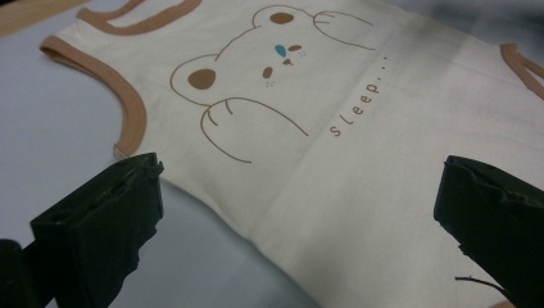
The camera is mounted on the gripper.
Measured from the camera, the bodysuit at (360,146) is 18.4 cm away.
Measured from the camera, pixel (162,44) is 23.7 cm away.
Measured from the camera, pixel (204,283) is 13.4 cm away.
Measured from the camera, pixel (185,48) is 23.6 cm away.
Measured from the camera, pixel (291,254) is 14.2 cm away.
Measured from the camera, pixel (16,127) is 18.2 cm away.
